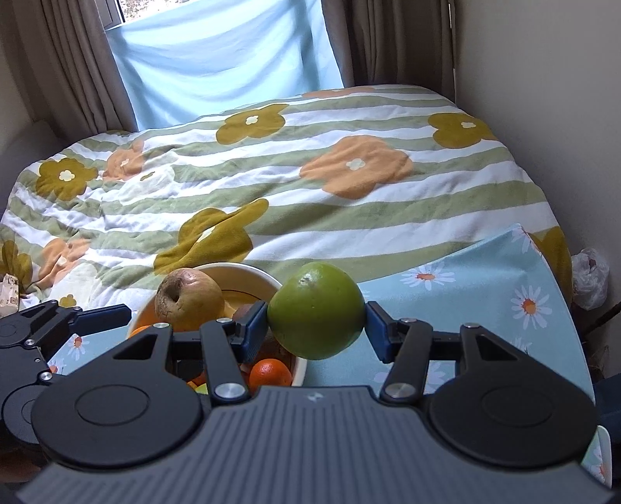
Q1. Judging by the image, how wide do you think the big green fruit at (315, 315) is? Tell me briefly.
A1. Around 4.4 centimetres across.

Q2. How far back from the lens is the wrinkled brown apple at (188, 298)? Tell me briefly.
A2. The wrinkled brown apple at (188, 298) sits about 23.8 centimetres away.

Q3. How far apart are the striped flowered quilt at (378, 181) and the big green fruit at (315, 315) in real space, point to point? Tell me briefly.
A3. It's about 58.9 centimetres.

